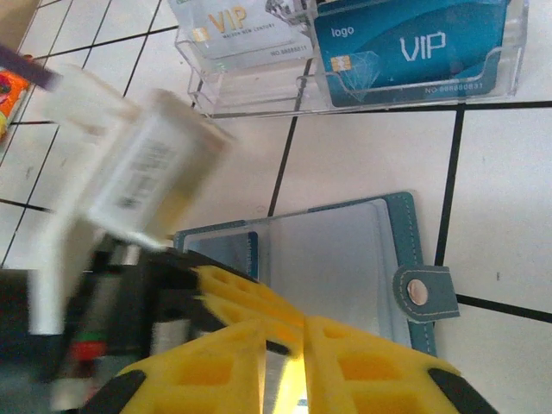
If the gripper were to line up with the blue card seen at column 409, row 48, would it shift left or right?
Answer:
right
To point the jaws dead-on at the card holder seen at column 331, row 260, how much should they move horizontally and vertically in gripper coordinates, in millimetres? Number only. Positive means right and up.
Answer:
(+27, -33)
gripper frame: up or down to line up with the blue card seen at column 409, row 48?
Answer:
up
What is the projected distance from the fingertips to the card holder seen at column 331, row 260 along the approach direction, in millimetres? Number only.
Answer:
84
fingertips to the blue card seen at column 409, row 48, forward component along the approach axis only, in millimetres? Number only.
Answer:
124
